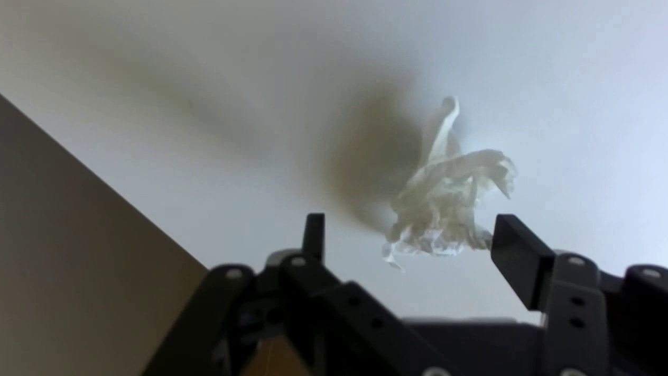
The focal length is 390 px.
Does the white table at column 233, row 115 fall at a range of less than 30 centimeters from the camera?
1) No 2) Yes
2) Yes

Which of these two is further from the camera: the spot at column 180, row 20, the paper at column 445, row 204?
1) the paper at column 445, row 204 2) the spot at column 180, row 20
1) the paper at column 445, row 204

What's the z-distance of the spot at column 504, row 83 from the camera?
1) 16.3 centimeters 2) 7.5 centimeters
1) 16.3 centimeters

Depth reading at the spot at column 586, row 89?
1) 36.2 centimeters 2) 16.5 centimeters
2) 16.5 centimeters

